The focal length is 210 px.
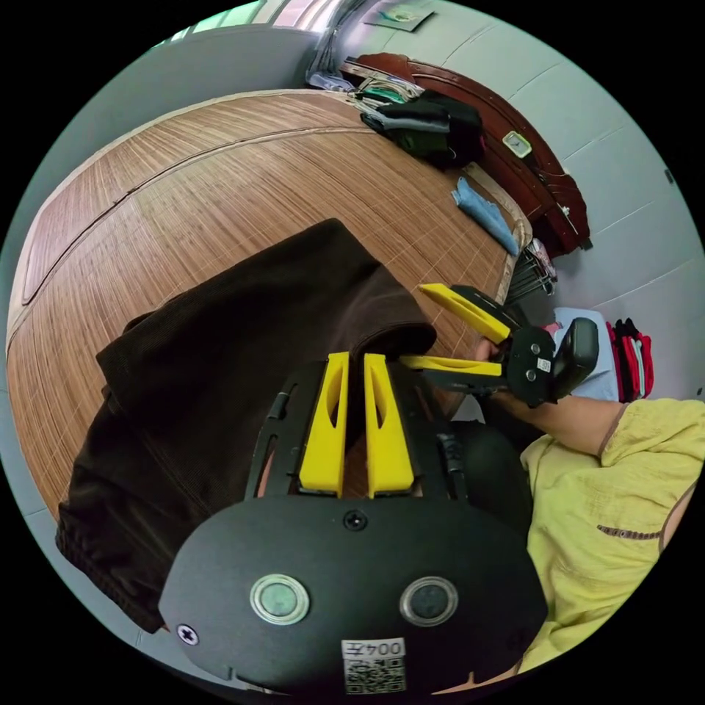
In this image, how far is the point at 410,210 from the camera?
46.2cm

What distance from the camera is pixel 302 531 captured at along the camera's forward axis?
0.043 metres

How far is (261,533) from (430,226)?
641 millimetres

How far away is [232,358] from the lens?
0.215m

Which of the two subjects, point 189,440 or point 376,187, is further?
point 376,187

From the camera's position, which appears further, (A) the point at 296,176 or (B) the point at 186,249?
(A) the point at 296,176

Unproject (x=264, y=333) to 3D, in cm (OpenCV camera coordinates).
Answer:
(-10.8, -3.1, 23.6)

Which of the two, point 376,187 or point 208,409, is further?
point 376,187

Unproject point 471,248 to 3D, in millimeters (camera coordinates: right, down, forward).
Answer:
(364, -345, 532)

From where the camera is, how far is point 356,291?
0.288 m

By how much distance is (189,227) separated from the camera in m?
0.241

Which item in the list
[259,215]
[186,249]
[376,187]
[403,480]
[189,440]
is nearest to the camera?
[403,480]

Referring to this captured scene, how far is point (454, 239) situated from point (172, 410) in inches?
28.17

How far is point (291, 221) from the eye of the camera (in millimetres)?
316

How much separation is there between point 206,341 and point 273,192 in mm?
336

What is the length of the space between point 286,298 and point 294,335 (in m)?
0.049

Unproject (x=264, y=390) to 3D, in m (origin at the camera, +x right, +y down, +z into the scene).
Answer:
(-0.104, 0.035, 0.224)

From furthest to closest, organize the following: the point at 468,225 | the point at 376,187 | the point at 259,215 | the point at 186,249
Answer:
the point at 468,225 → the point at 376,187 → the point at 259,215 → the point at 186,249

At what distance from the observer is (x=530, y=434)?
378mm

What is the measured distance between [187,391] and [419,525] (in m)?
0.239

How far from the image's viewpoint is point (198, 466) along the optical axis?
171 millimetres

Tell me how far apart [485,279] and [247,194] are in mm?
630

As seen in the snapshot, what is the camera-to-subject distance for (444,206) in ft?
1.822
